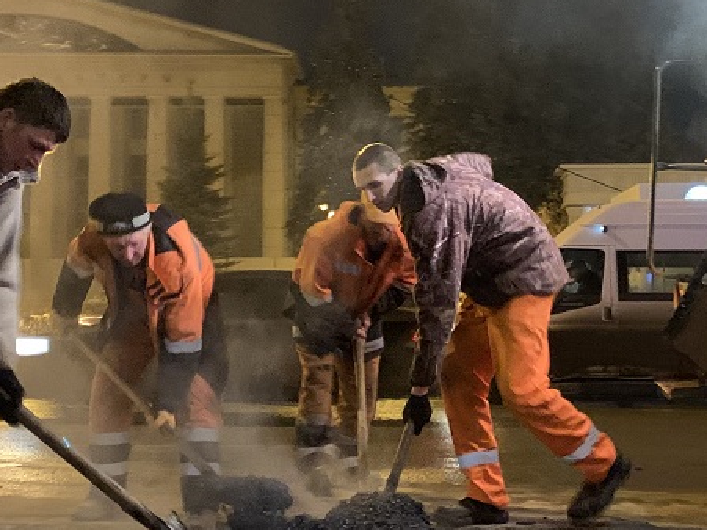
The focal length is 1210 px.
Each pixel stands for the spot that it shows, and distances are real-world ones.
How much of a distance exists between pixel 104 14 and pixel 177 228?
31749 millimetres

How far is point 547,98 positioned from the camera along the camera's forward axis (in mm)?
28952

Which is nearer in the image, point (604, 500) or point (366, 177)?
point (604, 500)

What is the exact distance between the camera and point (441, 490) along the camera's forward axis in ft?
19.5

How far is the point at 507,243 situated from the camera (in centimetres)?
485

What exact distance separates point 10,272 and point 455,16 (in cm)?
2737

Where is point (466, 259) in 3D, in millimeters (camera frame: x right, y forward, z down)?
(451, 4795, -23)

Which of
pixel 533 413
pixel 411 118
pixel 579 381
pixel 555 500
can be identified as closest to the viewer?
pixel 533 413

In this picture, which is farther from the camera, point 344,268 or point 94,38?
point 94,38

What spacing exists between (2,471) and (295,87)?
99.4ft

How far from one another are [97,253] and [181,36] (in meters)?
30.7

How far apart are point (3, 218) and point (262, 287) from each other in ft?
22.0

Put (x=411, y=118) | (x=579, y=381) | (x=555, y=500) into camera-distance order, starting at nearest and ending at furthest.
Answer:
(x=555, y=500) < (x=579, y=381) < (x=411, y=118)

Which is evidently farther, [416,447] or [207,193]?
[207,193]

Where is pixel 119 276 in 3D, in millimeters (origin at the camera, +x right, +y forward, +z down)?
(-1045, 5573, 47)

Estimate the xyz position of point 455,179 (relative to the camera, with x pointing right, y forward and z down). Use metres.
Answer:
(0.41, 4.78, -0.34)

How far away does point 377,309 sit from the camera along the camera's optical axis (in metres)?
7.06

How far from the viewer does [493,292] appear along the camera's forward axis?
4.88m

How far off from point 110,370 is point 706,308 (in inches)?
102

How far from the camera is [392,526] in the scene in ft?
13.1

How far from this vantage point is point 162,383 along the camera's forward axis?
211 inches

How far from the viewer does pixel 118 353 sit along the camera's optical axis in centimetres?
569

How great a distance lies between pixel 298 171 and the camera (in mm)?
34136
